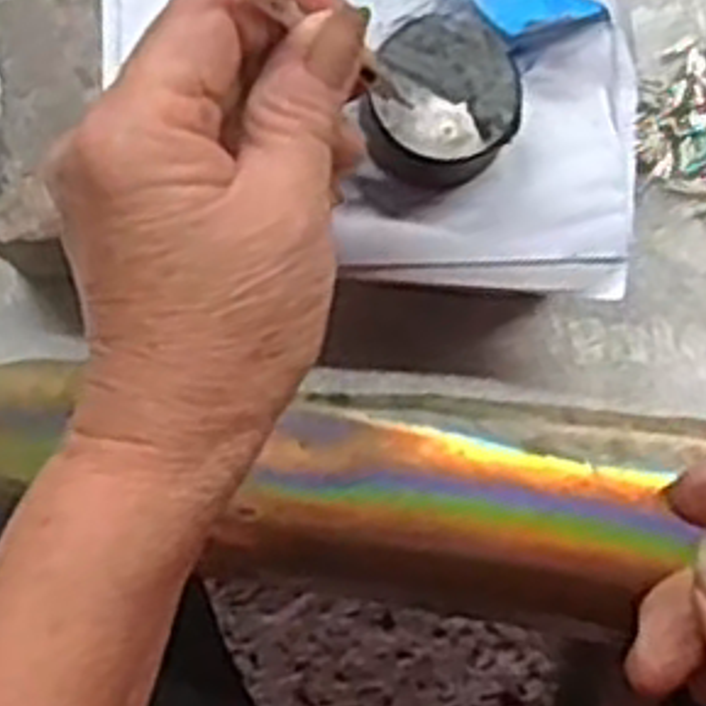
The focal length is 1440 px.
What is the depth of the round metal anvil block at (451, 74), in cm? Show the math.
Opposite edges: (443, 6), (443, 190)
Real size ≈ 4.7 cm
Size in pixels = 190 - 6 = 184 px
Depth = focal length × real size / size in pixels = 1440 × 4.7 / 184 = 36.8 cm
